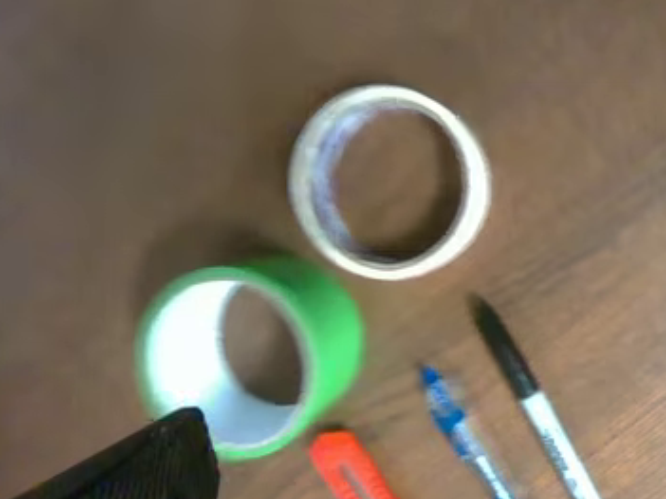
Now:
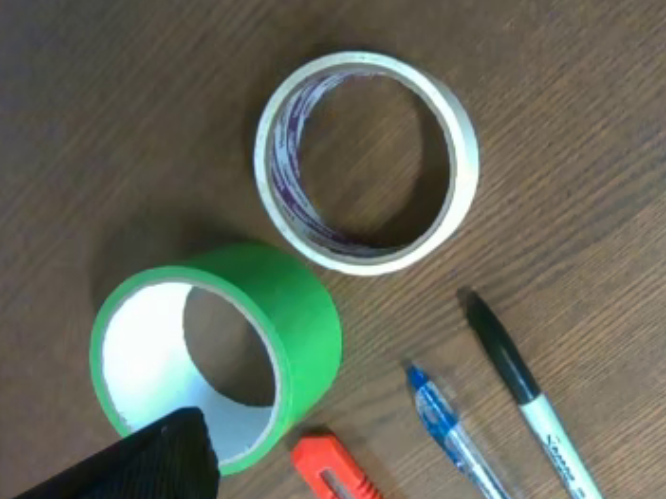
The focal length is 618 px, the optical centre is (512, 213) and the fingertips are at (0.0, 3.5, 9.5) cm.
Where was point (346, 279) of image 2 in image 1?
[369, 284]
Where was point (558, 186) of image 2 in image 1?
[557, 206]
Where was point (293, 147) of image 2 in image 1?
[325, 168]
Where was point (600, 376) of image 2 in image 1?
[593, 376]
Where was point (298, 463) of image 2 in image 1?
[315, 459]
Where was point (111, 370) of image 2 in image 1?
[156, 362]
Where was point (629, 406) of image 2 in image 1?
[618, 403]
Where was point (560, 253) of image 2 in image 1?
[558, 264]
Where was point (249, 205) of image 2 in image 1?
[284, 218]
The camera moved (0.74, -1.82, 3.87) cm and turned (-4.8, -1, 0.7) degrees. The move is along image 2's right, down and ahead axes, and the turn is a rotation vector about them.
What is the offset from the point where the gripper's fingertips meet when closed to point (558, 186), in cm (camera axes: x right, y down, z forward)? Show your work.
Match in image 1: (557, 206)
Lens distortion: small
With the camera's turn undone = (557, 206) rotated by (4.8, 1, -0.7) degrees = (568, 153)
Shift in y = 153 - 186 = -33 px
Pixels from centre = 153 - 213 = -60 px
Depth = (focal length * move down - pixels from centre * move ahead) / shift = (618 * (-1.82) - (-60) * 3.87) / (-33) = (-1124.76 - (-232.2)) / (-33) = -892.56 / (-33) = 27.0 cm
Right of the camera = (x - centre x) * depth / focal length = (558 - 512) * 27.0 / 618 = 2.0 cm
Down from the camera = (y - centre y) * depth / focal length = (186 - 213) * 27.0 / 618 = -1.2 cm
From the fingertips = (right, down, depth) - fingertips = (2.0, -1.2, 27.0) - (0.0, 3.5, 9.5) = (2.0, -4.7, 17.5) cm
Is that point where the fingertips would close? no
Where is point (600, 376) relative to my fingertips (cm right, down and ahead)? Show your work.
Match in image 1: (593, 376)
Lens distortion: small
With the camera's turn undone = (593, 376) rotated by (4.8, 1, -0.7) degrees = (604, 321)
Shift in y = 321 - 376 = -55 px
Pixels from centre = 321 - 213 = 108 px
Depth = (focal length * move down - pixels from centre * move ahead) / shift = (618 * (-1.82) - 108 * 3.87) / (-55) = (-1124.76 - 417.96) / (-55) = -1542.72 / (-55) = 28.0 cm
Right of the camera = (x - centre x) * depth / focal length = (600 - 512) * 28.0 / 618 = 4.0 cm
Down from the camera = (y - centre y) * depth / focal length = (376 - 213) * 28.0 / 618 = 7.4 cm
From the fingertips = (right, down, depth) - fingertips = (4.0, 7.4, 28.0) - (0.0, 3.5, 9.5) = (4.0, 3.9, 18.5) cm
Is that point where the fingertips would close? no
